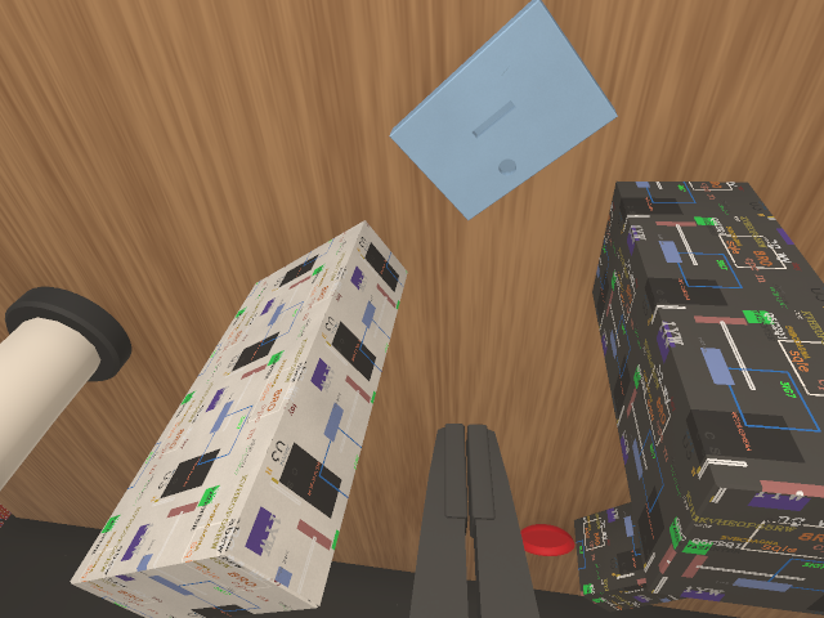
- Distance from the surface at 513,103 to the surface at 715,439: 7 inches
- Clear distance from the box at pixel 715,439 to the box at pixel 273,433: 5 inches
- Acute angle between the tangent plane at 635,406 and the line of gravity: 0 degrees
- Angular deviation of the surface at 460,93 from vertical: 90 degrees
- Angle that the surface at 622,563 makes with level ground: 90 degrees
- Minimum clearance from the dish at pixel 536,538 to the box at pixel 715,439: 12 inches
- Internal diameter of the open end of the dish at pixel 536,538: 2 inches
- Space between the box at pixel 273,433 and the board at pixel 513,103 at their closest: 2 inches
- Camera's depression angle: 48 degrees
